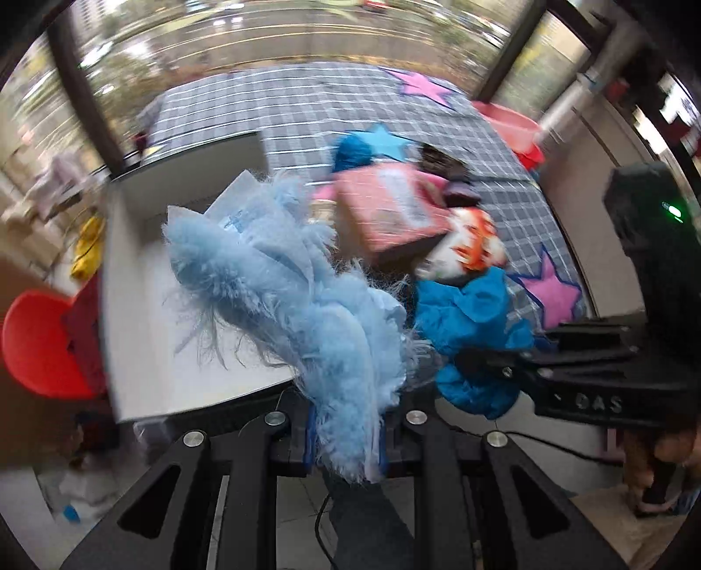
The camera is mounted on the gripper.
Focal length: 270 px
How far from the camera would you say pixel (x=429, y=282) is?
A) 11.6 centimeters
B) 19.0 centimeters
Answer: B
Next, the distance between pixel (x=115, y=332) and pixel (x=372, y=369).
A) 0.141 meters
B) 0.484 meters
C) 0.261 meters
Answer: C
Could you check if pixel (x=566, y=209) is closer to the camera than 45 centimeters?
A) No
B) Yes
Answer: A
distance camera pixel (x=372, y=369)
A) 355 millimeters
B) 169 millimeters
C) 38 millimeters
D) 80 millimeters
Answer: D
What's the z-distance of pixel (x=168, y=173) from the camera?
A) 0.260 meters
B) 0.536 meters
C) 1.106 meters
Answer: A
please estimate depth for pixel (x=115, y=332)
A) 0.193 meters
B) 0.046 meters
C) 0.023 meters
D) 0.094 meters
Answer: A
